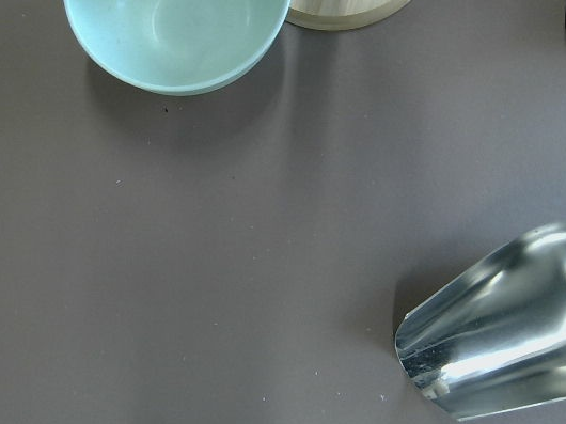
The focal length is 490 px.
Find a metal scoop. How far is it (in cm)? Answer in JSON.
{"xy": [501, 341], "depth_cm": 29.0}
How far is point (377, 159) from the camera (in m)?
0.325
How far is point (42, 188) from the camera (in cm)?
33.6
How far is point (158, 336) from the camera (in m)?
0.324
